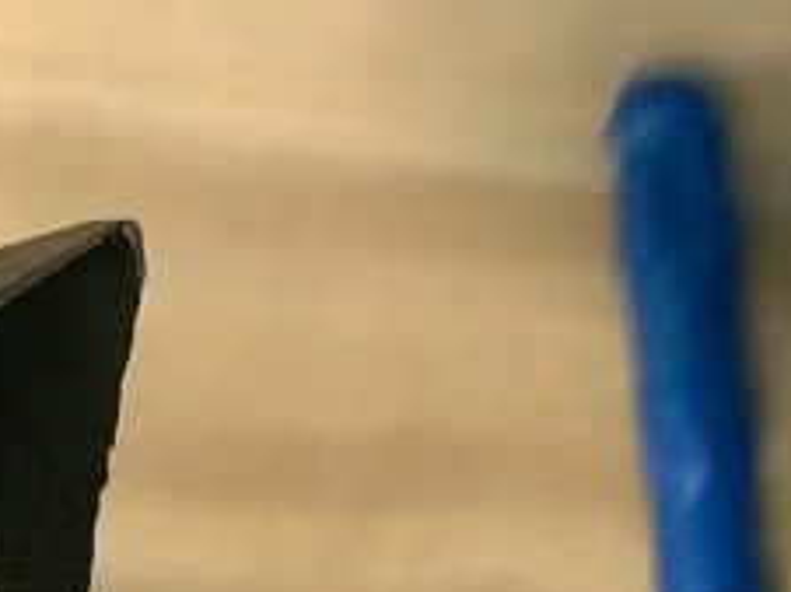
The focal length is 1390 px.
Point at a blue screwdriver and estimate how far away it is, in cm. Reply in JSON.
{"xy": [691, 366], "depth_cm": 19.7}
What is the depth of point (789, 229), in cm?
20.7
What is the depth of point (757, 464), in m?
0.20
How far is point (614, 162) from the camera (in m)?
0.21
